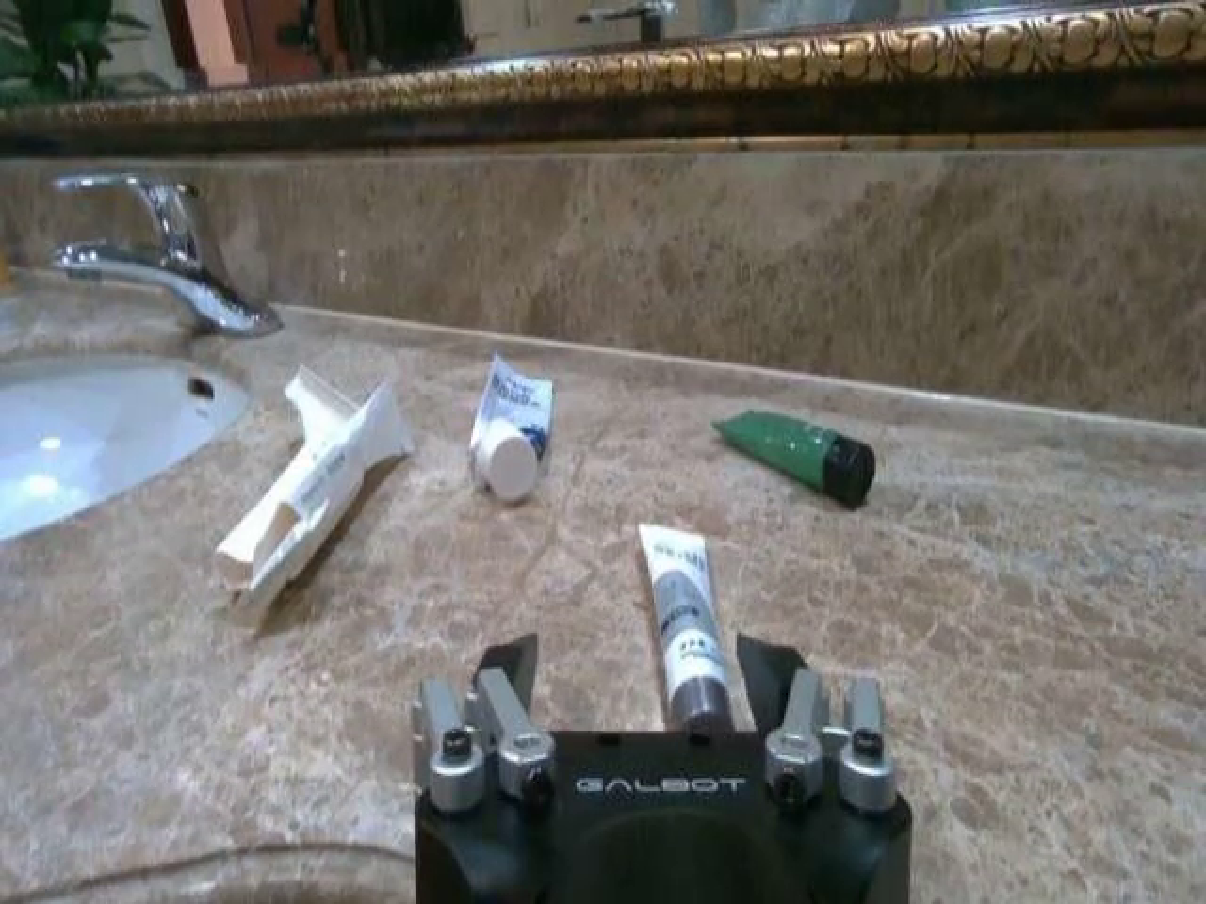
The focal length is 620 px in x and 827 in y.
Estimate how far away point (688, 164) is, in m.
0.465
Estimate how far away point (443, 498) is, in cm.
35.8
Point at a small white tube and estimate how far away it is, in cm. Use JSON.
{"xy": [683, 622], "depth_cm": 23.6}
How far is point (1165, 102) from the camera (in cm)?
33.6
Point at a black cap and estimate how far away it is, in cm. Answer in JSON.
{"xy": [850, 473], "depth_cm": 32.5}
